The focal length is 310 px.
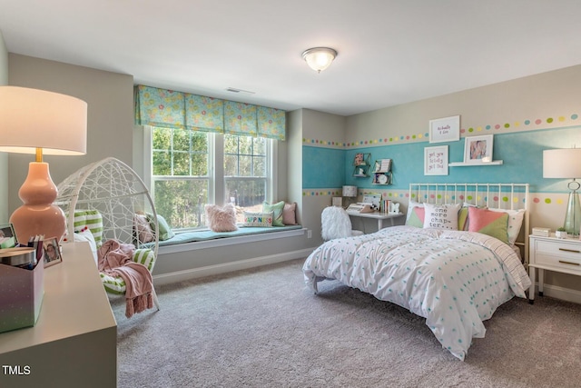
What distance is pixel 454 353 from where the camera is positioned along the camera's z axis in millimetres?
2002

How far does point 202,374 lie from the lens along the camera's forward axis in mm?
1892

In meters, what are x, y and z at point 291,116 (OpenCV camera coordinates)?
(0.02, -1.24, 4.98)

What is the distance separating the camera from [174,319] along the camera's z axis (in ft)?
8.66

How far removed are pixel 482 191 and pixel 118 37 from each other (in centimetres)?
400

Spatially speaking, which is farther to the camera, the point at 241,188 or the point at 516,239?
the point at 241,188

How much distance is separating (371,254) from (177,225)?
2.60m

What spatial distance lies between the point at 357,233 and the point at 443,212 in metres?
1.32

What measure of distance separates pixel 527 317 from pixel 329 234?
2540 millimetres

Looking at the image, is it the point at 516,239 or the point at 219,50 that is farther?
the point at 516,239

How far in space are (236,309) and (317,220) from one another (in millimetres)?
2457

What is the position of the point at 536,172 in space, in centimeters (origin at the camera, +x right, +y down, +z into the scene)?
(258, -23, 325)

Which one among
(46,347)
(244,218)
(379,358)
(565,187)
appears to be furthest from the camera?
(244,218)

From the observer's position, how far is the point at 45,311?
0.73 metres

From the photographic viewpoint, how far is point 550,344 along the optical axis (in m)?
2.22

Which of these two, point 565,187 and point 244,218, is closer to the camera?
point 565,187

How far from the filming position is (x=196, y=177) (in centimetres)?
421

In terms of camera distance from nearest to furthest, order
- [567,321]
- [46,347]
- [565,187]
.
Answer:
[46,347]
[567,321]
[565,187]

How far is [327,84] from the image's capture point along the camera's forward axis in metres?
3.60

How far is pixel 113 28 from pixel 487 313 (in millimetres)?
3516

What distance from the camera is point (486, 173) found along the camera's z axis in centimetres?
365

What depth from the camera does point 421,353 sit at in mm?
2125

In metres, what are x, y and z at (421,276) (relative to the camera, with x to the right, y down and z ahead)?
(0.95, 0.60, 2.25)
